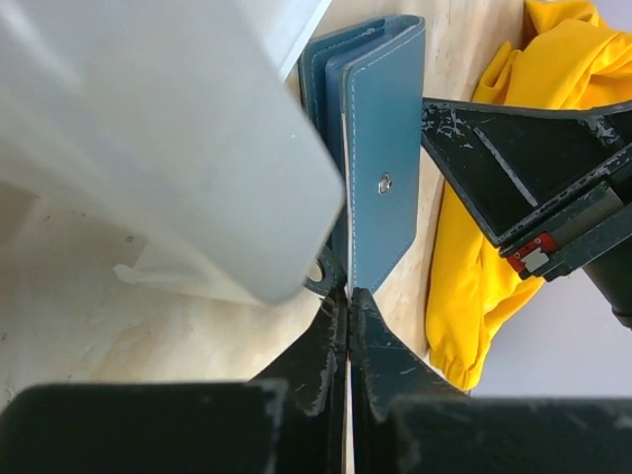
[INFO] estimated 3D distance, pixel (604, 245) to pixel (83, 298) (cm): 17.6
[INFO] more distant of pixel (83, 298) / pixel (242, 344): pixel (242, 344)
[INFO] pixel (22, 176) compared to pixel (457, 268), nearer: pixel (22, 176)
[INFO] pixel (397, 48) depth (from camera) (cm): 15.7
